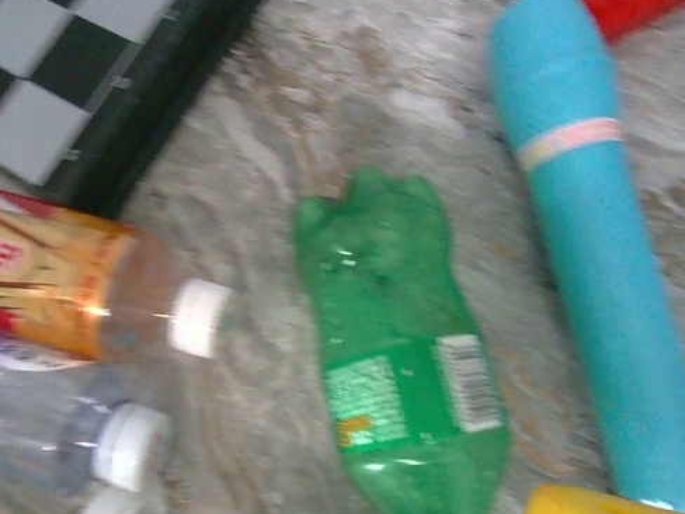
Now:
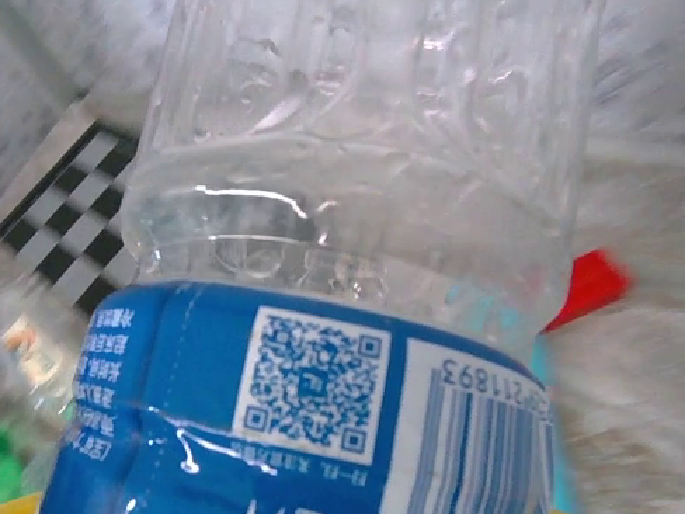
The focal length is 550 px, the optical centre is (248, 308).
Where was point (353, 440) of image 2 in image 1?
moved
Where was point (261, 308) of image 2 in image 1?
moved
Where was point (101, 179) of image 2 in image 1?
out of view
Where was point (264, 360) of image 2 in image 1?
moved
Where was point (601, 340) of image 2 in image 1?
[660, 64]
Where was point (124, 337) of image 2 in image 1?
moved
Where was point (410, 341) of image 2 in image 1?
moved
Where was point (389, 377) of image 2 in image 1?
moved
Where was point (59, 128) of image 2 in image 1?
out of view
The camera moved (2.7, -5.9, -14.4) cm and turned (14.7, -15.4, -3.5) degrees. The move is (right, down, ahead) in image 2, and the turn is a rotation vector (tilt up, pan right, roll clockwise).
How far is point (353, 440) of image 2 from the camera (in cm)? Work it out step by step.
In image 1: it moved, so can't triangulate
Depth ≈ 5.3 cm
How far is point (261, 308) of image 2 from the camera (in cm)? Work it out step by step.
In image 1: it moved, so can't triangulate
Depth ≈ 5.7 cm
